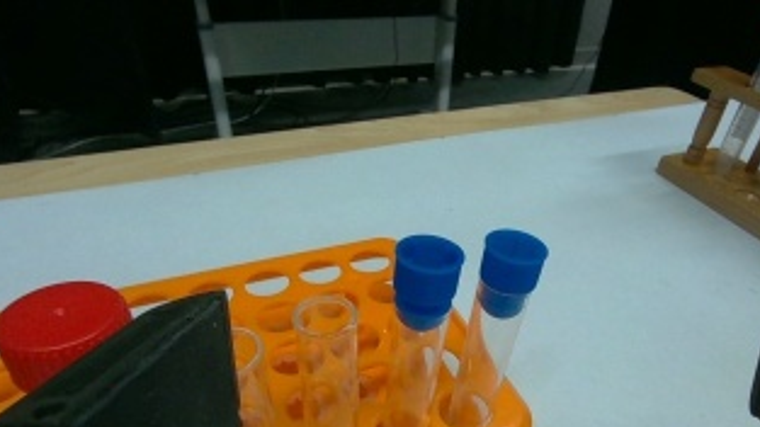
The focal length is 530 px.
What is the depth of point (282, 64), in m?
1.612
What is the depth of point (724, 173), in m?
0.412
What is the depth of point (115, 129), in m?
1.541
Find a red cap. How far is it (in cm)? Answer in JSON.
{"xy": [59, 321], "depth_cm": 9.2}
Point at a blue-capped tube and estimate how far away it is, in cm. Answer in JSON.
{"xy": [513, 248], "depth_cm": 13.4}
